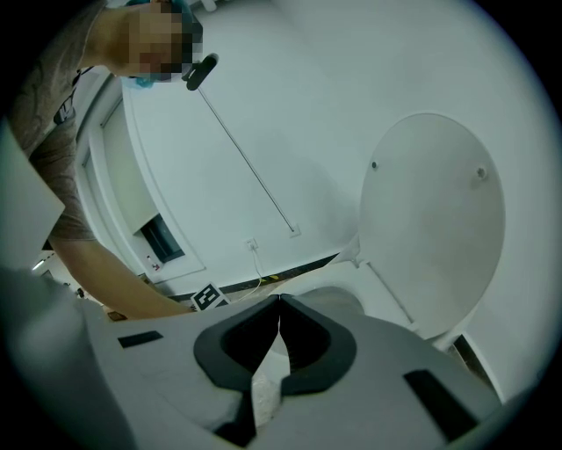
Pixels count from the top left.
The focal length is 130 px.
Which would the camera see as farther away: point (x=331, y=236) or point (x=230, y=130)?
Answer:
point (x=331, y=236)
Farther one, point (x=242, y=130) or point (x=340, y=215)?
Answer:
point (x=340, y=215)
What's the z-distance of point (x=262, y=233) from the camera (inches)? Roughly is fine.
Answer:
roughly 38 inches
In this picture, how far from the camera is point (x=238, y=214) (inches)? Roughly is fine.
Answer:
roughly 36 inches
